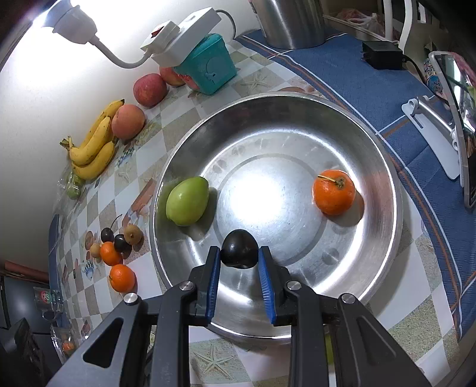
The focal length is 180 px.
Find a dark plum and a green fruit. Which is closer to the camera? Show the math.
Dark plum: pixel (239, 249), depth ~ 12.0 cm
Green fruit: pixel (187, 200), depth ~ 17.0 cm
Compare the depths: 12.0 < 17.0
Answer: dark plum
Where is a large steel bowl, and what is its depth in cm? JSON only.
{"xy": [384, 167], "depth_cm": 11.0}
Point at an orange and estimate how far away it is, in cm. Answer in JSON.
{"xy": [334, 192], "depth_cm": 12.3}
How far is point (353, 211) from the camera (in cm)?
13.8
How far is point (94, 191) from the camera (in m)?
0.32
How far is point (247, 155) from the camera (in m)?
0.20
